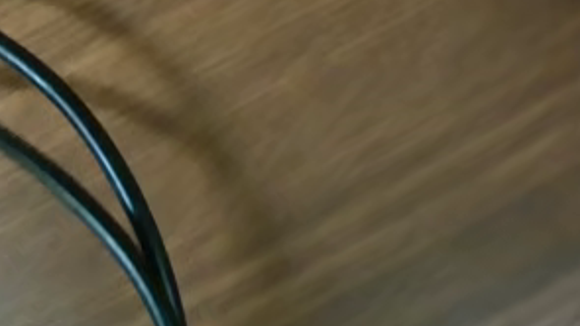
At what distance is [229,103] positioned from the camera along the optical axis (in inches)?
4.36

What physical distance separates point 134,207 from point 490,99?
2.59 inches

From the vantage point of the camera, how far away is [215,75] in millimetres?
111

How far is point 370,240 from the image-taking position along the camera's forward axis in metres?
0.113

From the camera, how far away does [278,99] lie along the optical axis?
0.369ft

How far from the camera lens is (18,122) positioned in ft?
0.342

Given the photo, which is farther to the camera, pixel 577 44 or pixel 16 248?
pixel 577 44

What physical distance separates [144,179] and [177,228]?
1.0cm

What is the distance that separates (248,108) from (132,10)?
27 millimetres

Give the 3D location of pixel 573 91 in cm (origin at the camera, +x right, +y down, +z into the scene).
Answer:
(4.9, -1.3, 12.2)

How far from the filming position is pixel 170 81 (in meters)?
0.109

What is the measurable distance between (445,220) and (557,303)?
0.024 meters

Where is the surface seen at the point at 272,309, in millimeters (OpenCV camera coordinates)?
(-3, 25, 109)

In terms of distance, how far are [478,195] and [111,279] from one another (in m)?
0.065

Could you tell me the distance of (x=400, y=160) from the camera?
115 mm

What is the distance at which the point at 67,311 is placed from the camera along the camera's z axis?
0.103m

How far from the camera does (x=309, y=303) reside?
110 millimetres

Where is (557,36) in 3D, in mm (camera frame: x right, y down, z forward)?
(47, -23, 122)
